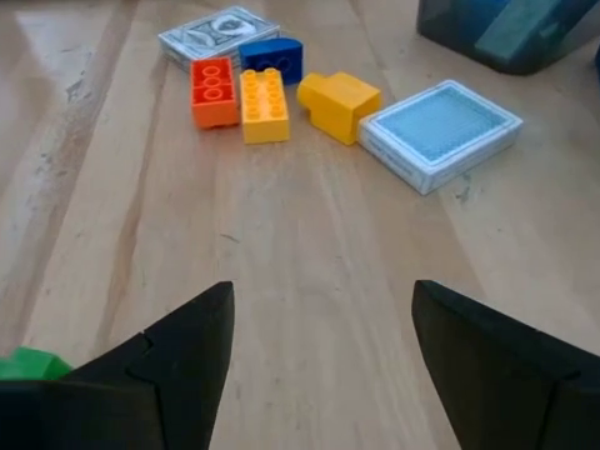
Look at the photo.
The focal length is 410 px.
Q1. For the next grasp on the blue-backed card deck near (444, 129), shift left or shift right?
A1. right

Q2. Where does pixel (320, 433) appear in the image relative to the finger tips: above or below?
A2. below

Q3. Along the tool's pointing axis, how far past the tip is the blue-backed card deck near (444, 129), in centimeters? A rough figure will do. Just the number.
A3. 18

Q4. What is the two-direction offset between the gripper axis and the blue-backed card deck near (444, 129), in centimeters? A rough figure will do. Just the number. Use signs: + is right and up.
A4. [10, 2]

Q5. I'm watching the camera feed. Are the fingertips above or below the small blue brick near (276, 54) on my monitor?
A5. below

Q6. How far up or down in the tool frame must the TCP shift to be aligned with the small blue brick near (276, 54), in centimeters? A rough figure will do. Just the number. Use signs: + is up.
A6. 7

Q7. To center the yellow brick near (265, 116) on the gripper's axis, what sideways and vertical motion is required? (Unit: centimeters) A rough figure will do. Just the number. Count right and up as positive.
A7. [-2, 3]

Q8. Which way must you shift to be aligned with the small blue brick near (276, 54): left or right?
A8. left

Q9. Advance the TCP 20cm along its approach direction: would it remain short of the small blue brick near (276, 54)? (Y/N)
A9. Y

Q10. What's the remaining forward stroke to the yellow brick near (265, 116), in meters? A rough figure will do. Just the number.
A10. 0.19

